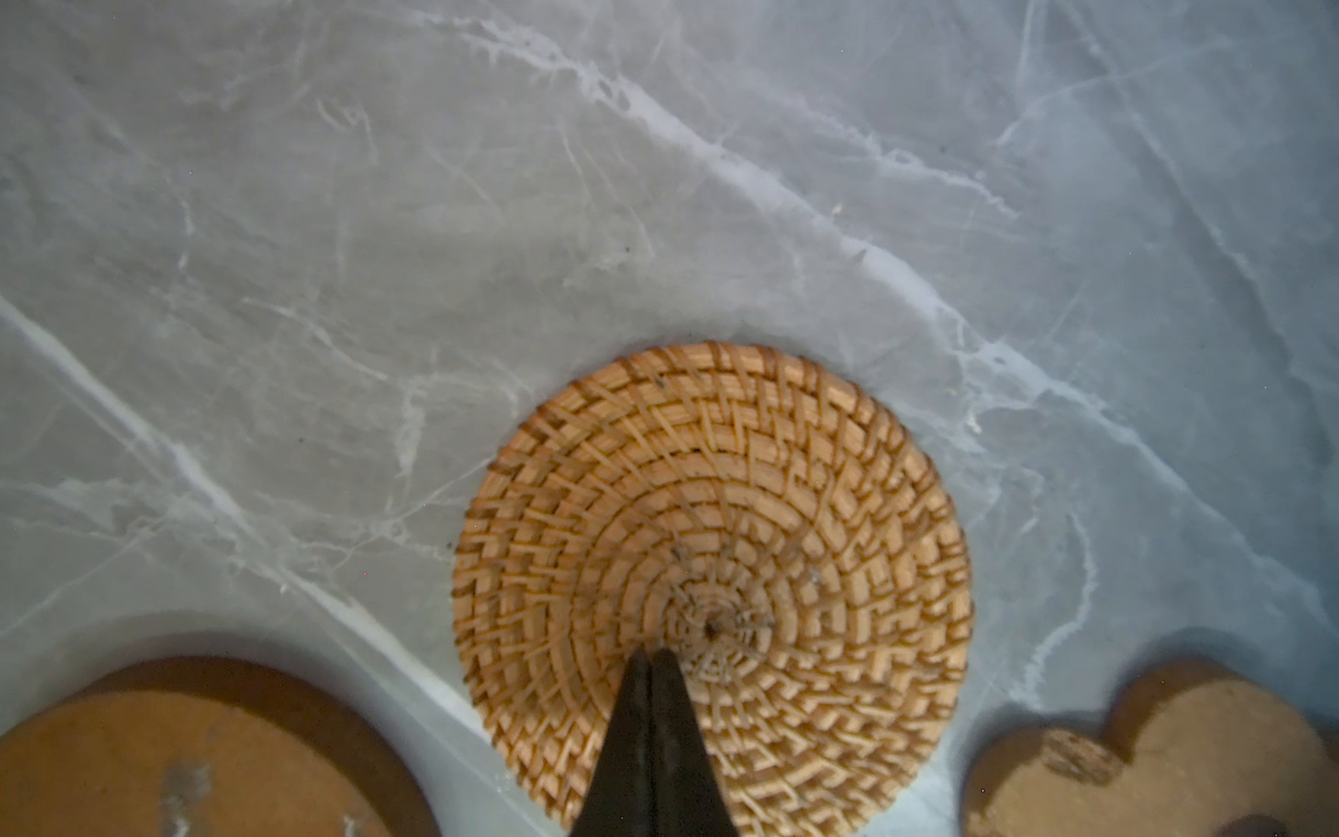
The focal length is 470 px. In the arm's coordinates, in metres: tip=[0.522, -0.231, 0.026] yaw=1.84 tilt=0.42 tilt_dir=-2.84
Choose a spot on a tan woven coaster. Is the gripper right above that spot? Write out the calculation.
Tan woven coaster: at (713, 552)
Where the gripper would land: (649, 660)
Offset right in the image ~ 0.014 m
Offset up in the image ~ 0.023 m
Image right, in the arm's axes = (cos(yaw), sin(yaw)) = (cos(1.84), sin(1.84)) = (-0.266, 0.964)
Image up, in the arm's axes = (-sin(yaw), cos(yaw)) = (-0.964, -0.266)
Move = offset right * image right + offset up * image up = 0.014 * (-0.266, 0.964) + 0.023 * (-0.964, -0.266) = (-0.026, 0.007) m
Goal = tip + move = (0.522, -0.231) + (-0.026, 0.007) = (0.496, -0.224) m
Distance to move = sqrt((-0.026)**2 + 0.007**2) = 0.027 m
Lined up (within 0.02 m)? 0.027 >= 0.02, so no
